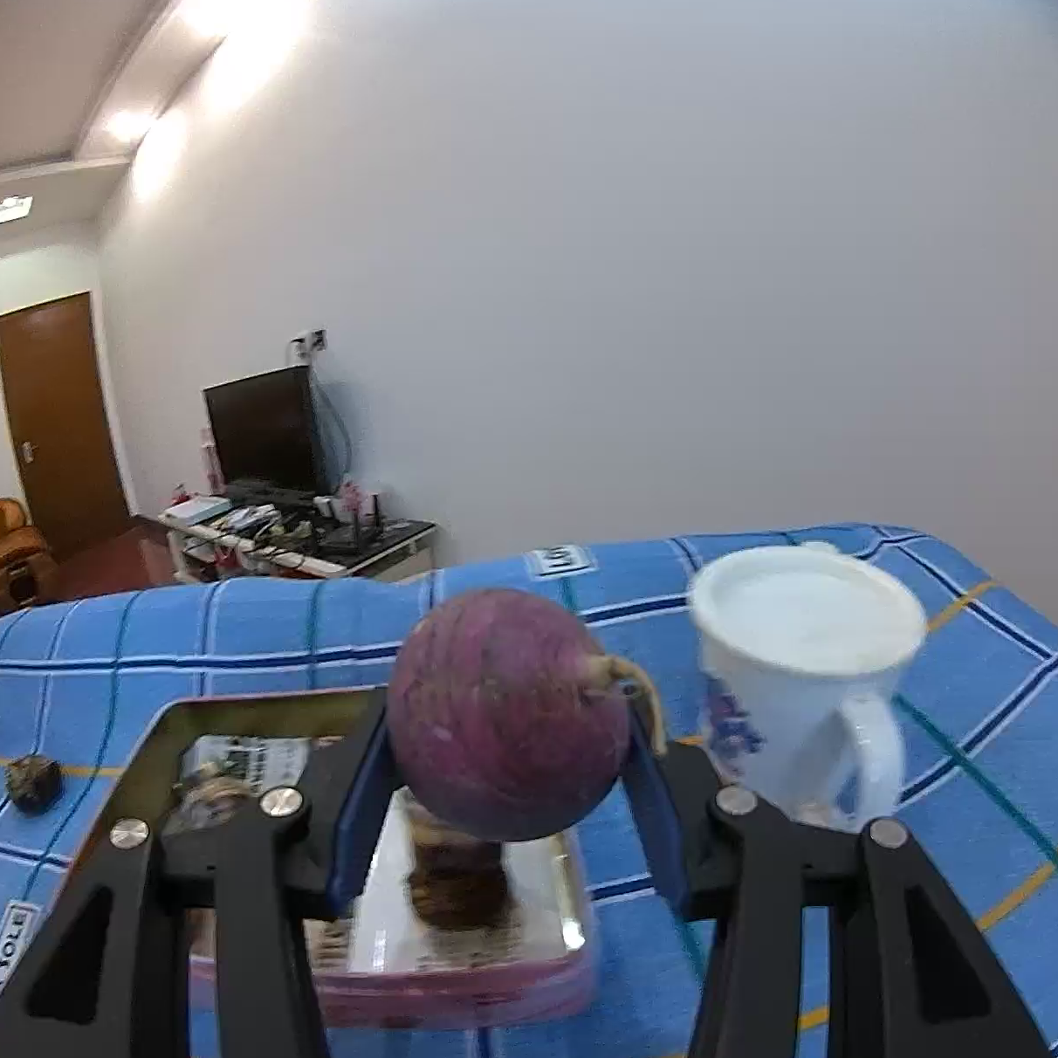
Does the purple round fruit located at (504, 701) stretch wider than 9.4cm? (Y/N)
N
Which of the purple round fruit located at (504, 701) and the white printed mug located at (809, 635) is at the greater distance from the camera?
It would be the white printed mug.
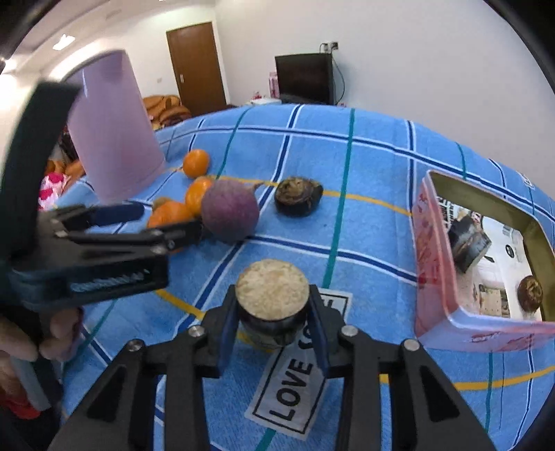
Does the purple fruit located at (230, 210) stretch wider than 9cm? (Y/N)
N
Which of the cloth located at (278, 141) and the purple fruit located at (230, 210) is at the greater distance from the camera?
It would be the cloth.
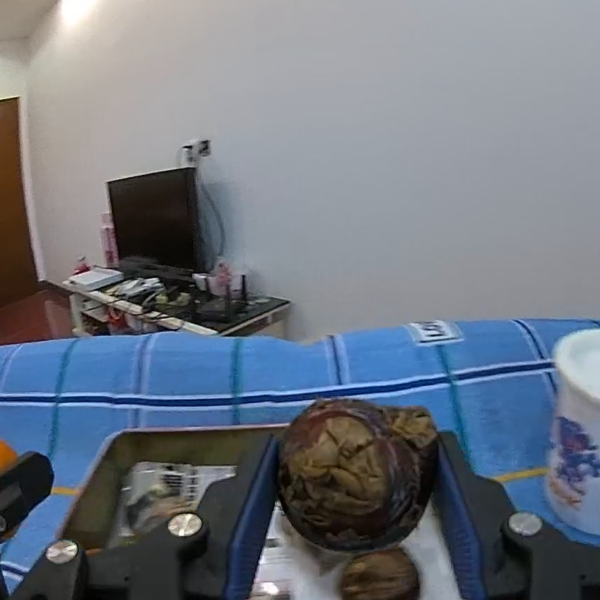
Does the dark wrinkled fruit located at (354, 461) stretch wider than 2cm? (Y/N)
Y
